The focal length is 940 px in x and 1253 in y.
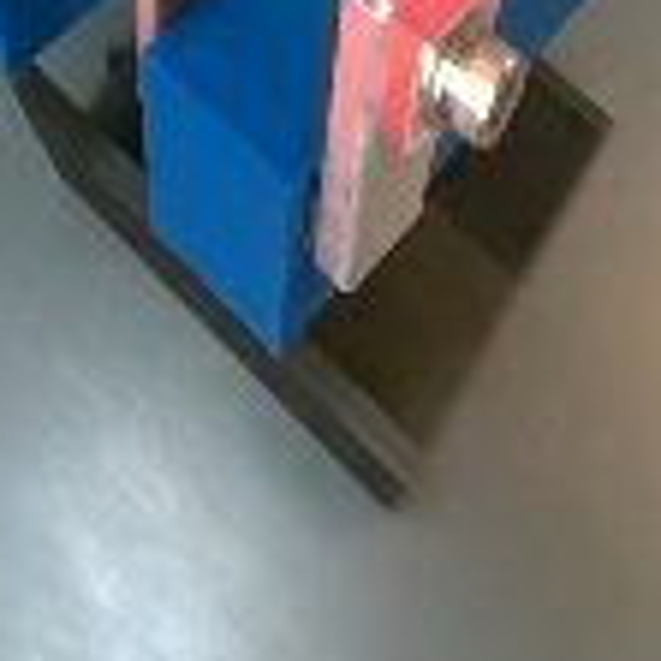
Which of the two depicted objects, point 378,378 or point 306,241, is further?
point 378,378

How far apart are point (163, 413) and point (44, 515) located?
39 millimetres

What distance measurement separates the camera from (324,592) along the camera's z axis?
0.249 meters

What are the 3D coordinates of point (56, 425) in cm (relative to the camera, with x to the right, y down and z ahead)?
(-7.7, 2.0, 25.3)

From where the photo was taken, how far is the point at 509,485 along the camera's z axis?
0.256 m

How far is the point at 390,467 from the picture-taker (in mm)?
206

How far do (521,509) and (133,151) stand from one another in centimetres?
12.9

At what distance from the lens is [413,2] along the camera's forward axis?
114 mm

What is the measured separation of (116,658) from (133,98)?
4.64 inches

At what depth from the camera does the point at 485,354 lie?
0.261m

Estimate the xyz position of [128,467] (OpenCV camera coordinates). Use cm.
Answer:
(-5.6, 2.8, 25.2)

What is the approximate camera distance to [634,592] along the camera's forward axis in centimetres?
25.2

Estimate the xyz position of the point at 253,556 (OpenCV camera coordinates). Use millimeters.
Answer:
(-21, 45, 250)

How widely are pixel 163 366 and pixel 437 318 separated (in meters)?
0.075

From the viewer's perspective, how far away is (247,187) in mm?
142

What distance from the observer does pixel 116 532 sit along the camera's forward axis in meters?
0.249

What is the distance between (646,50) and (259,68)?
0.170 meters

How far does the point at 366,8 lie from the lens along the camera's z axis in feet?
0.375

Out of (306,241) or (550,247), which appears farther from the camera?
(550,247)
